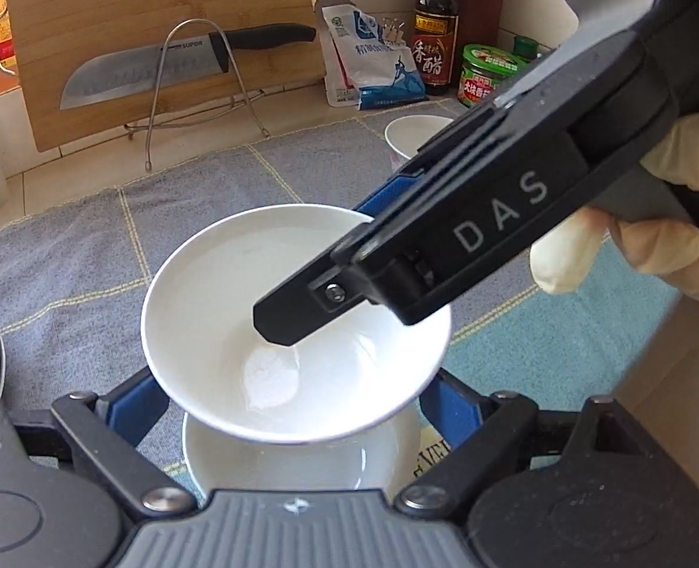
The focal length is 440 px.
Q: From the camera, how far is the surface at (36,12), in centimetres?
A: 28.8 centimetres
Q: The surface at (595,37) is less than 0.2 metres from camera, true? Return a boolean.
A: True
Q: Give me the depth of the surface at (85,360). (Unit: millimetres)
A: 250 millimetres
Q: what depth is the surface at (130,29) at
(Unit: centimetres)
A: 35.3 centimetres
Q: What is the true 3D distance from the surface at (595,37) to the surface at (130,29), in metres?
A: 0.431 metres
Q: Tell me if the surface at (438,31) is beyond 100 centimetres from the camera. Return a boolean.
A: False
